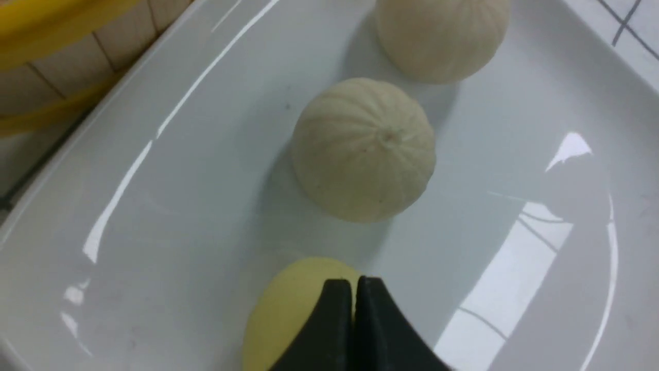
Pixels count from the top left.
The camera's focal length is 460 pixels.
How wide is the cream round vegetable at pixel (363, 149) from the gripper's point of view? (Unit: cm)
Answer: 5.0 centimetres
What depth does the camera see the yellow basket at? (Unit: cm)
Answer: 12.4 centimetres
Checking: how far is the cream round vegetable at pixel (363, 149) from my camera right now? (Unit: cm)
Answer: 14.9 centimetres
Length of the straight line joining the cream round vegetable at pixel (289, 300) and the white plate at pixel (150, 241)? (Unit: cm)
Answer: 5.4 centimetres
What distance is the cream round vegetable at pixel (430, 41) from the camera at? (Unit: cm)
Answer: 17.1 centimetres
